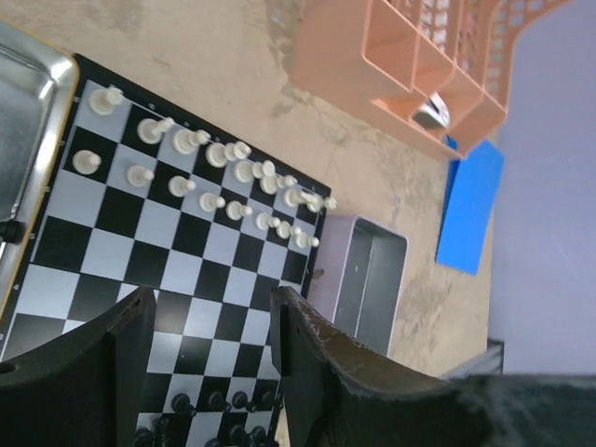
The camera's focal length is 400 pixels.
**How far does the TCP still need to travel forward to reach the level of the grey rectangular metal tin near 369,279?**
206 mm

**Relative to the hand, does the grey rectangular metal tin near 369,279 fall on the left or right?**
Right

